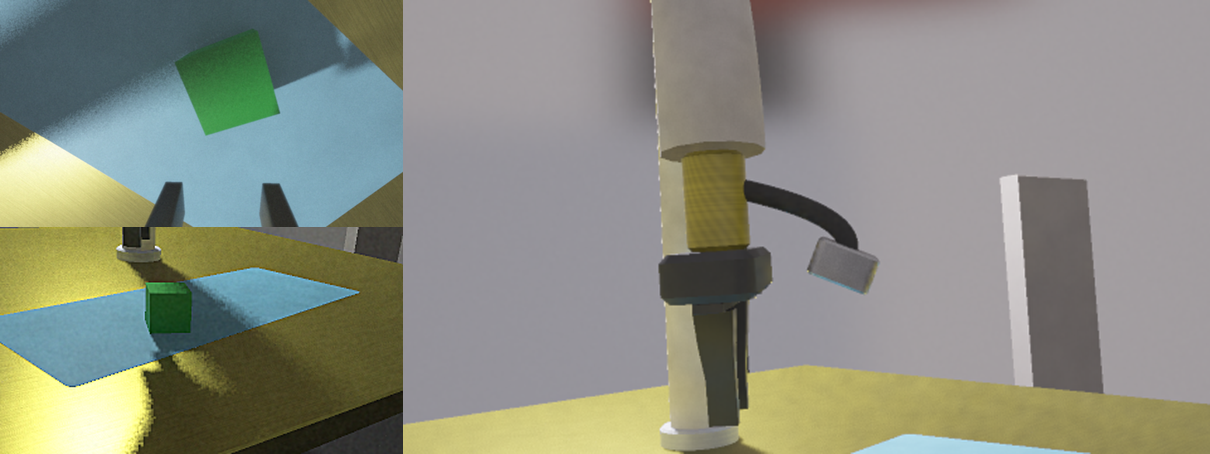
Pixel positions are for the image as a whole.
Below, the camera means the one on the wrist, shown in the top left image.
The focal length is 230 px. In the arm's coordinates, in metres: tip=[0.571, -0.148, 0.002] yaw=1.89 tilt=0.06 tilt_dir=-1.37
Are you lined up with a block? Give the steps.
Block: pixel (229, 83)
Where the gripper would land: (229, 116)
Offset right in the picture ≈ 0.001 m
Offset up in the picture ≈ 0.041 m
Picture right, in the arm's axes = (cos(yaw), sin(yaw)) = (cos(1.89), sin(1.89)) = (-0.314, 0.949)
Picture up, in the arm's axes = (-sin(yaw), cos(yaw)) = (-0.949, -0.314)
Move = offset right · picture right + offset up · picture up = 0.001 · (-0.314, 0.949) + 0.041 · (-0.949, -0.314) = (-0.039, -0.012) m
Goal = tip + move = (0.571, -0.148) + (-0.039, -0.012) = (0.532, -0.160) m
Length of the move = √((-0.039)² + (-0.012)²) = 0.041 m
Lined up (within 0.02 m)? 0.041 ≥ 0.02, so no
